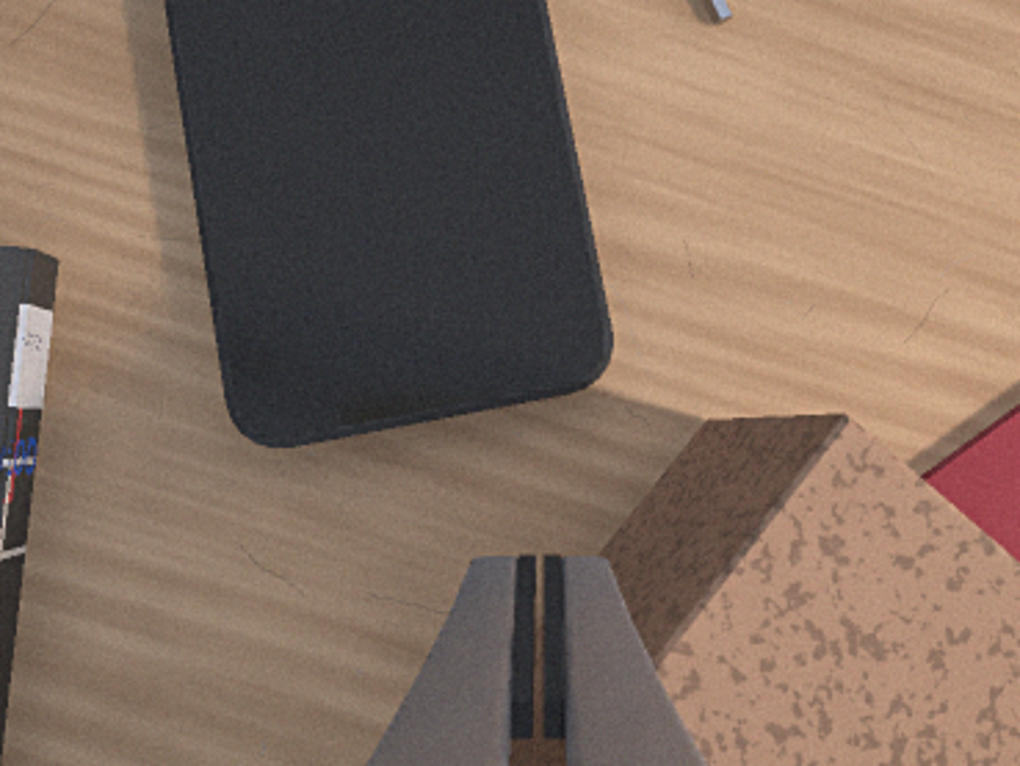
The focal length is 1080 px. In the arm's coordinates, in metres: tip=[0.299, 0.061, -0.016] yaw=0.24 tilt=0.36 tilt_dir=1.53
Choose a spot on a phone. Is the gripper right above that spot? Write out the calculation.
Phone: at (369, 98)
Going straight down, the gripper lands at: (509, 529)
Gap right in the picture ~ -0.028 m
Gap up in the picture ~ 0.082 m
Picture right, in the arm's axes = (cos(yaw), sin(yaw)) = (cos(0.24), sin(0.24)) = (0.971, 0.238)
Picture up, in the arm's axes = (-sin(yaw), cos(yaw)) = (-0.238, 0.971)
Move = gap right * picture right + gap up * picture up = -0.028 * (0.971, 0.238) + 0.082 * (-0.238, 0.971) = (-0.047, 0.073) m
Target = tip + move = (0.299, 0.061) + (-0.047, 0.073) = (0.252, 0.134) m
Length of the move = sqrt((-0.047)**2 + 0.073**2) = 0.087 m
Lined up (within 0.02 m)? 0.087 >= 0.02, so no
